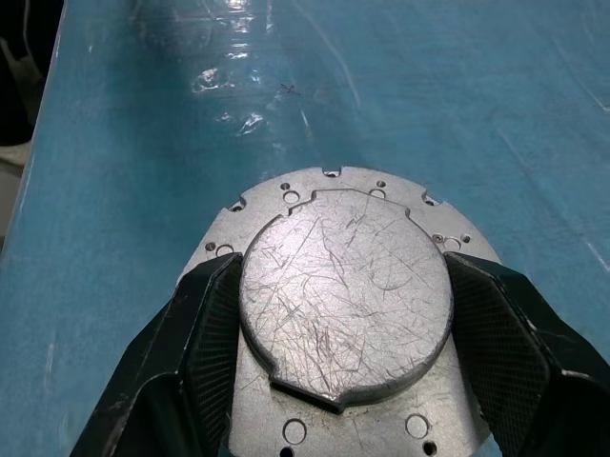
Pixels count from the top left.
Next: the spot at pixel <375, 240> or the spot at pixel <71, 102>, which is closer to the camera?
The spot at pixel <375, 240> sits closer.
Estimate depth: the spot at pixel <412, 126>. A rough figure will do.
Roughly 20 cm.
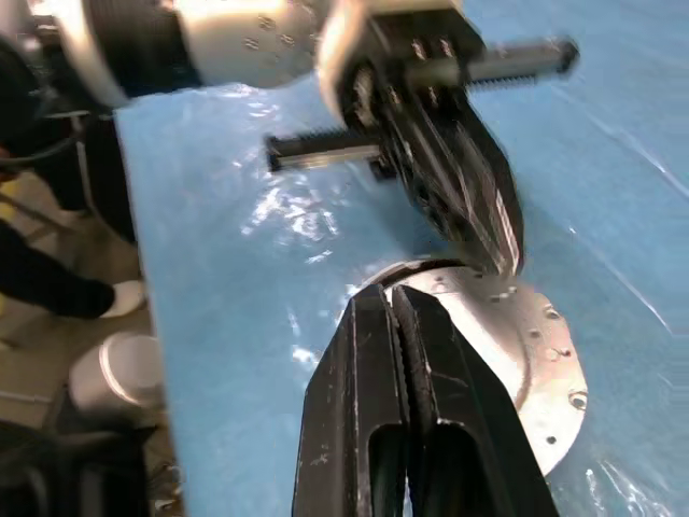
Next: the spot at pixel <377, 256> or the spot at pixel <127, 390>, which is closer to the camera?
The spot at pixel <377, 256> sits closer.
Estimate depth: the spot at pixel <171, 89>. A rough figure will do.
Roughly 22 cm.
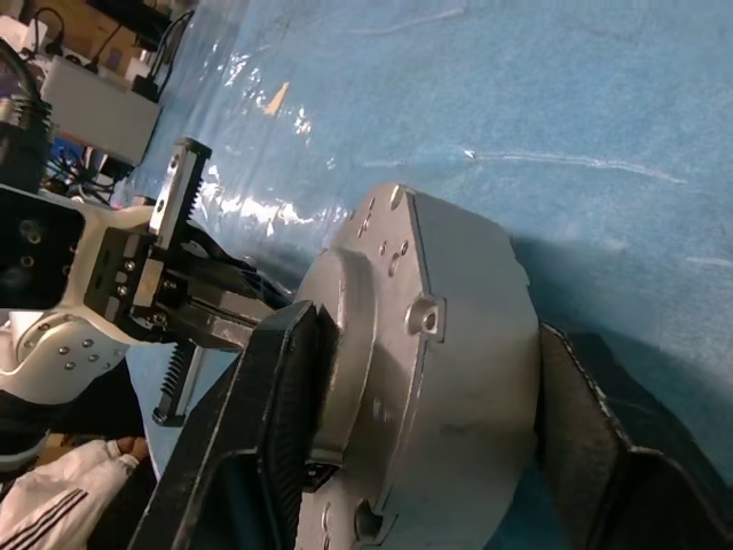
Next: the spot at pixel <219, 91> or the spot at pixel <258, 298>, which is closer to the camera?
The spot at pixel <258, 298> sits closer.
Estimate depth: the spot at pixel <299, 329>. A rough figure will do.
Roughly 9 cm.
